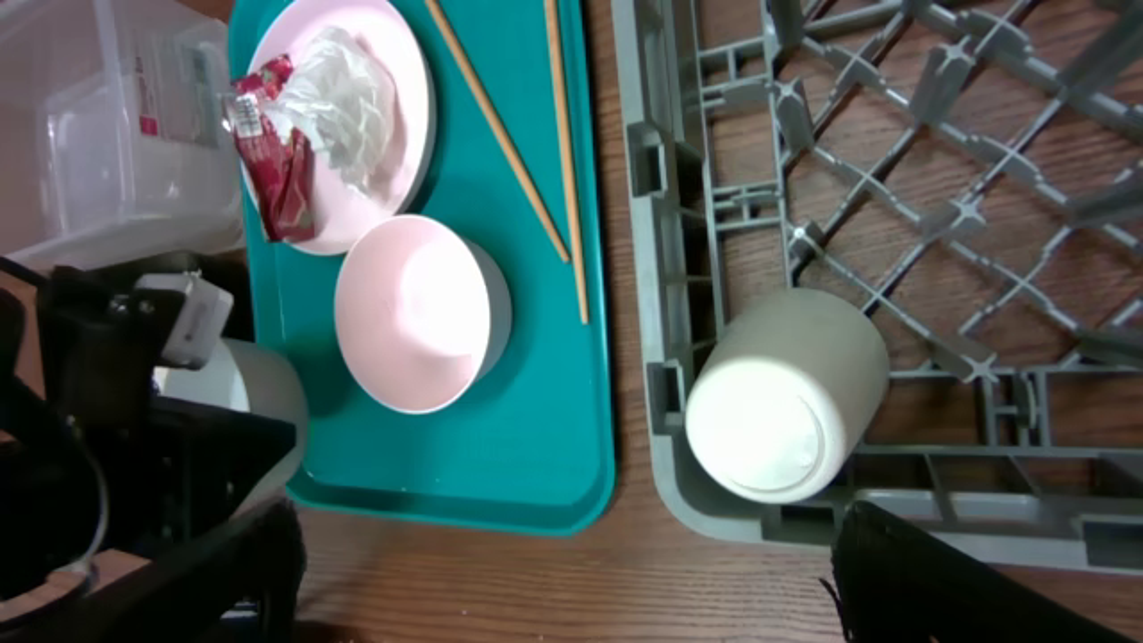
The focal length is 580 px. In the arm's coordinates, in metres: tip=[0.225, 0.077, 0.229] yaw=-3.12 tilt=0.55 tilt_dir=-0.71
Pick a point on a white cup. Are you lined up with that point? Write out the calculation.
White cup: at (792, 384)
Spot straight below the gripper: (712, 396)
Gap right in the picture ≈ 0.027 m
Gap up in the picture ≈ 0.005 m
Picture right, in the arm's axes = (cos(yaw), sin(yaw)) = (cos(-3.12), sin(-3.12)) = (-1.000, -0.022)
Picture up, in the arm's axes = (-sin(yaw), cos(yaw)) = (0.022, -1.000)
Move = gap right × picture right + gap up × picture up = 0.027 × (-1.000, -0.022) + 0.005 × (0.022, -1.000) = (-0.027, -0.006) m
Target = tip + move = (0.225, 0.077) + (-0.027, -0.006) = (0.198, 0.071) m
Length of the move = √((-0.027)² + (-0.006)²) = 0.028 m
Lined up (within 0.02 m)? 0.028 ≥ 0.02, so no
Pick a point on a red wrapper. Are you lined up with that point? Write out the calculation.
Red wrapper: at (279, 163)
Spot straight below the gripper: (712, 396)
Gap right in the picture ≈ -0.332 m
Gap up in the picture ≈ 0.124 m
Picture right, in the arm's axes = (cos(yaw), sin(yaw)) = (cos(-3.12), sin(-3.12)) = (-1.000, -0.022)
Picture up, in the arm's axes = (-sin(yaw), cos(yaw)) = (0.022, -1.000)
Move = gap right × picture right + gap up × picture up = -0.332 × (-1.000, -0.022) + 0.124 × (0.022, -1.000) = (0.335, -0.117) m
Target = tip + move = (0.225, 0.077) + (0.335, -0.117) = (0.560, -0.040) m
Length of the move = √(0.335² + (-0.117)²) = 0.355 m
Lined up (within 0.02 m)? 0.355 ≥ 0.02, so no
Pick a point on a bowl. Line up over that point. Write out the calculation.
Bowl: at (422, 304)
Spot straight below the gripper: (712, 396)
Gap right in the picture ≈ -0.215 m
Gap up in the picture ≈ 0.024 m
Picture right, in the arm's axes = (cos(yaw), sin(yaw)) = (cos(-3.12), sin(-3.12)) = (-1.000, -0.022)
Picture up, in the arm's axes = (-sin(yaw), cos(yaw)) = (0.022, -1.000)
Move = gap right × picture right + gap up × picture up = -0.215 × (-1.000, -0.022) + 0.024 × (0.022, -1.000) = (0.216, -0.019) m
Target = tip + move = (0.225, 0.077) + (0.216, -0.019) = (0.441, 0.058) m
Length of the move = √(0.216² + (-0.019)²) = 0.217 m
Lined up before the move (within 0.02 m)? 0.217 ≥ 0.02, so no
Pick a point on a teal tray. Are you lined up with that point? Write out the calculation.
Teal tray: at (497, 463)
Spot straight below the gripper: (712, 396)
Gap right in the picture ≈ -0.161 m
Gap up in the picture ≈ -0.082 m
Picture right, in the arm's axes = (cos(yaw), sin(yaw)) = (cos(-3.12), sin(-3.12)) = (-1.000, -0.022)
Picture up, in the arm's axes = (-sin(yaw), cos(yaw)) = (0.022, -1.000)
Move = gap right × picture right + gap up × picture up = -0.161 × (-1.000, -0.022) + (-0.082) × (0.022, -1.000) = (0.159, 0.086) m
Target = tip + move = (0.225, 0.077) + (0.159, 0.086) = (0.384, 0.163) m
Length of the move = √(0.159² + 0.086²) = 0.181 m
Lined up (within 0.02 m)? 0.181 ≥ 0.02, so no
